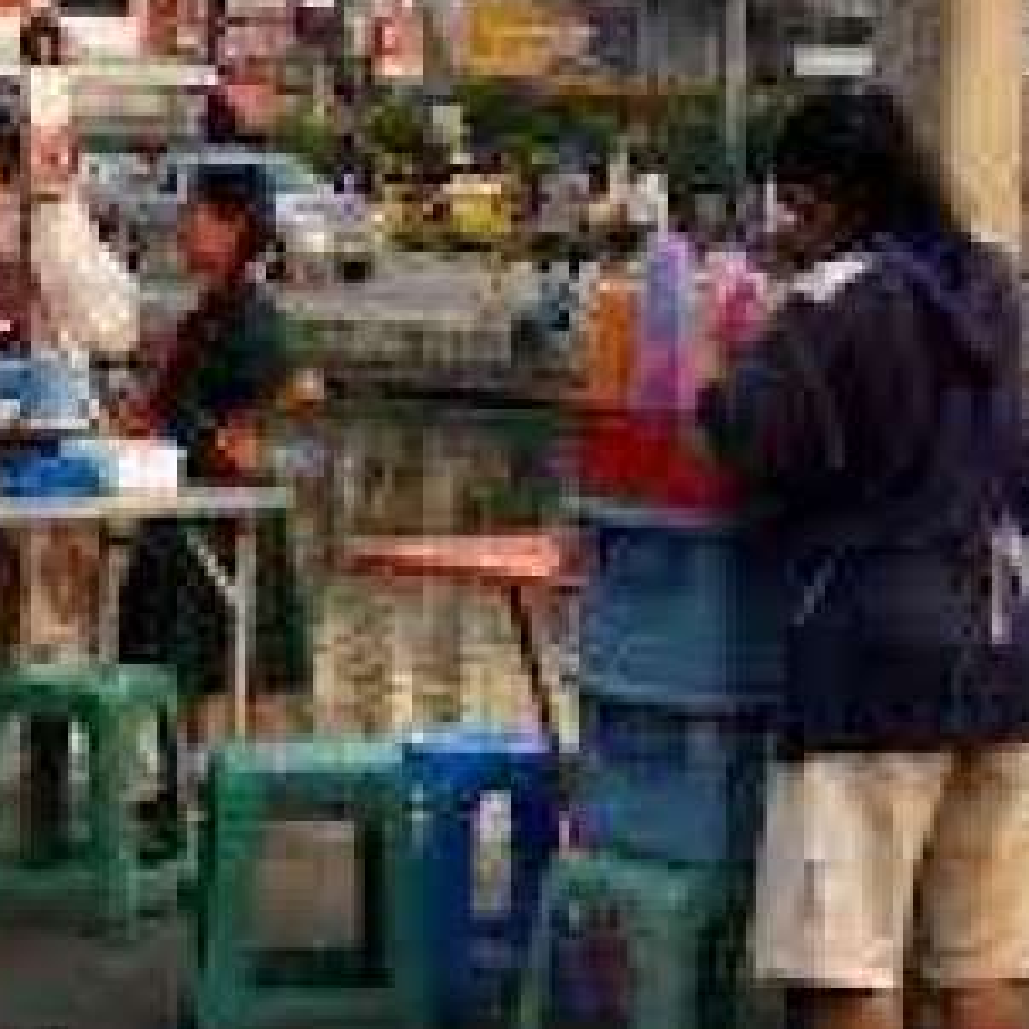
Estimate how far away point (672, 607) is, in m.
6.336
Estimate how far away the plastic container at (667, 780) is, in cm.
637.1
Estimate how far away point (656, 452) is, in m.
6.422
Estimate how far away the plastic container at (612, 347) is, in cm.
653.1
